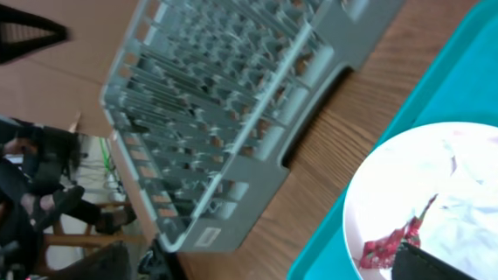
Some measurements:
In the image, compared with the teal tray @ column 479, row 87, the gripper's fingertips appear lower.
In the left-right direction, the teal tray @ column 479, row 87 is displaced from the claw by 204 millimetres right.
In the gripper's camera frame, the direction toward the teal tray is up.
